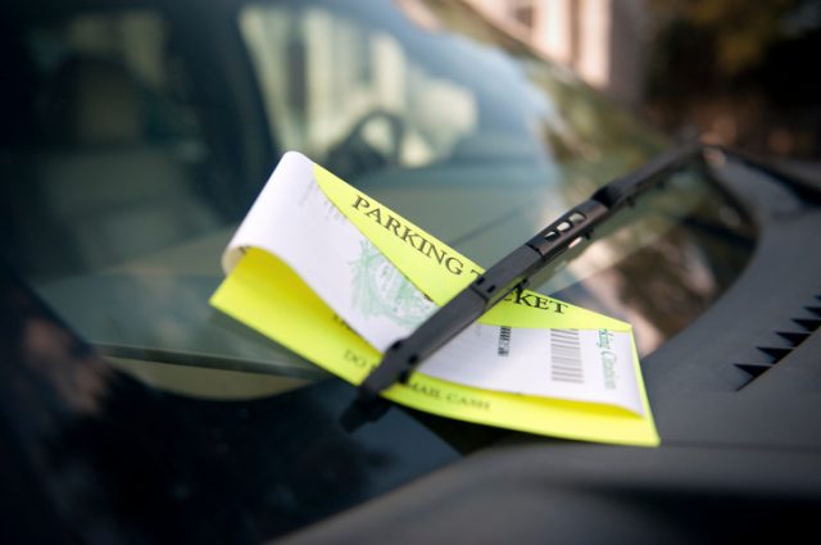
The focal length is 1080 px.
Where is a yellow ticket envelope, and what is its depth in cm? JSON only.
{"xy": [435, 276], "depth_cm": 44.3}
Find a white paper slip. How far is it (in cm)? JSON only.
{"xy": [404, 307], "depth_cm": 42.5}
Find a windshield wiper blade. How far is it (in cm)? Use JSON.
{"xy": [518, 271], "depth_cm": 43.9}
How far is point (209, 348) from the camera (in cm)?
44.1
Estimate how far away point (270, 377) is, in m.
0.423
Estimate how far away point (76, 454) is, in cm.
38.8
